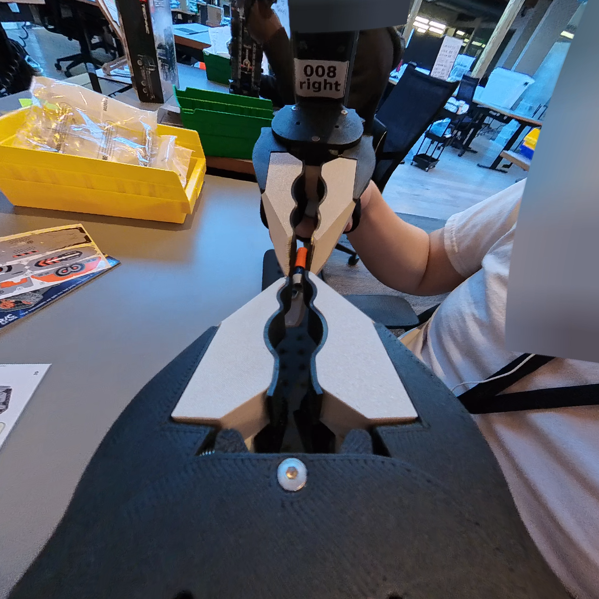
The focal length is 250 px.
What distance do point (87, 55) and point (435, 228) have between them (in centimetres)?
451.5

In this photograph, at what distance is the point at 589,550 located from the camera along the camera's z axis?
18.2 centimetres

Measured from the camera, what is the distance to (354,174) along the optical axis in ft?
0.587

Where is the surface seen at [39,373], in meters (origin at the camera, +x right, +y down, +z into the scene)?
(-0.268, 0.076, 0.259)

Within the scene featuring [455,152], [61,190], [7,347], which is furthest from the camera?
[455,152]

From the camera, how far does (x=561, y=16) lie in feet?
14.183

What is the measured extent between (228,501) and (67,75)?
4.946 m

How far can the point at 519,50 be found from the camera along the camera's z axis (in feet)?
15.530

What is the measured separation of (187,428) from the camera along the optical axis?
62 millimetres

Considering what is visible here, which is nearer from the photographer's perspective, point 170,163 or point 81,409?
point 81,409

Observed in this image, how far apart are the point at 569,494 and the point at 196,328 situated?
391mm

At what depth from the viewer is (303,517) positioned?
1.75 inches

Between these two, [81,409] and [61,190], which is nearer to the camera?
[81,409]

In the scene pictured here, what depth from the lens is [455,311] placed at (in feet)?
1.026

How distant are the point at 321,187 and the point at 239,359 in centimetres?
14.6

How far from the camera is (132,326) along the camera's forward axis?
31.7 centimetres

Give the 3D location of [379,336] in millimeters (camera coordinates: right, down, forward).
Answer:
(28, 13, 90)
